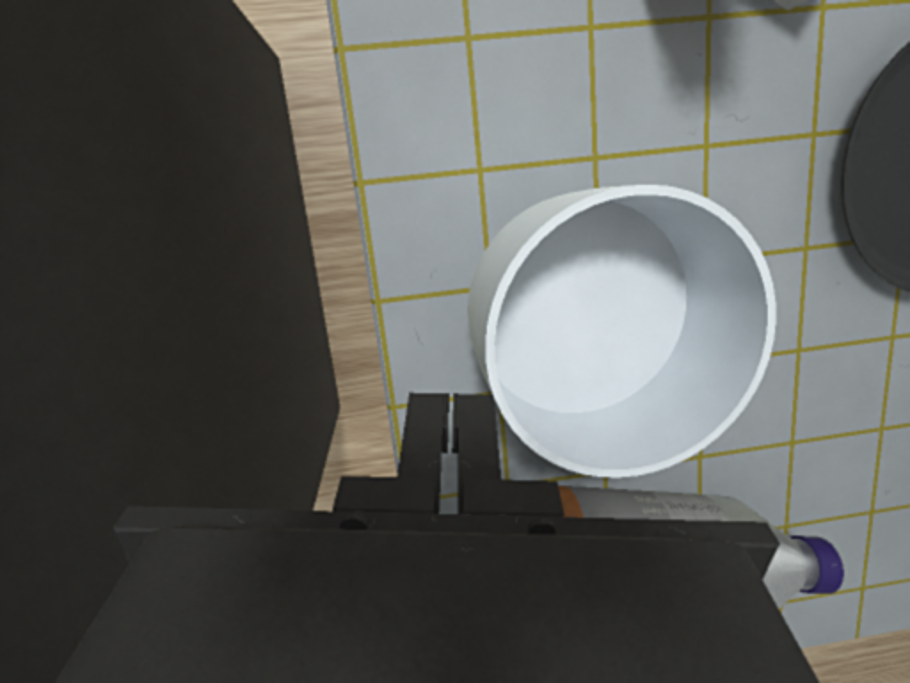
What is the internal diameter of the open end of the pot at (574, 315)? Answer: 4.5 inches
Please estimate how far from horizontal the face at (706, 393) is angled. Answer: 90 deg
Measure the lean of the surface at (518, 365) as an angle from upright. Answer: 90 deg
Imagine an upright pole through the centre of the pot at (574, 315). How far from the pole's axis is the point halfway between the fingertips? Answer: 3.2 inches
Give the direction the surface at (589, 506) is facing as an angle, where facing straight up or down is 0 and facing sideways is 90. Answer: 78 deg
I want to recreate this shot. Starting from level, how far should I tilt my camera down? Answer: 74 deg
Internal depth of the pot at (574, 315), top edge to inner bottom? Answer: 2.4 inches
